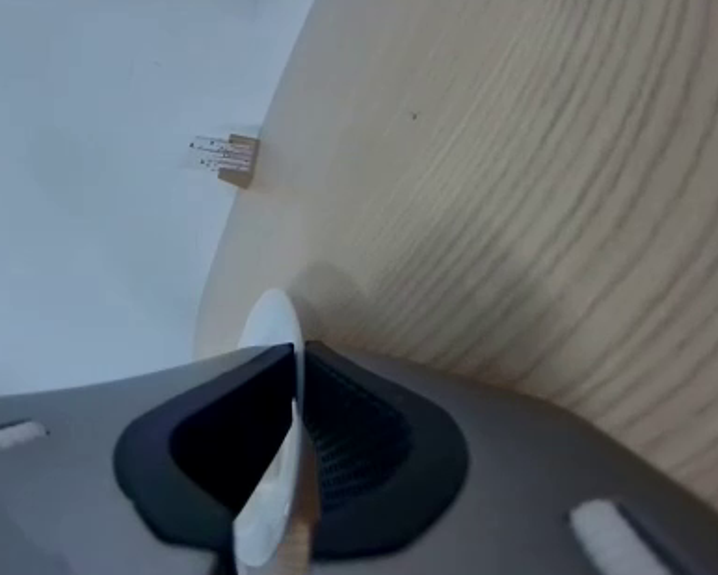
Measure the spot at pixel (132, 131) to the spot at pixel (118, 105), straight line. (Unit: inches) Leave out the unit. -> 2.5
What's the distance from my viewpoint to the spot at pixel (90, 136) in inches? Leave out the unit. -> 14.1
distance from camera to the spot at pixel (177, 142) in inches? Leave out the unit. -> 17.5
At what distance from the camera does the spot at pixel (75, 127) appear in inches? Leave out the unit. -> 13.0
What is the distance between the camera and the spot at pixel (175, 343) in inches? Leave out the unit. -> 35.2
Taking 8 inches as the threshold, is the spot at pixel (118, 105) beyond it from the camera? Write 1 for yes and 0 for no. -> 1
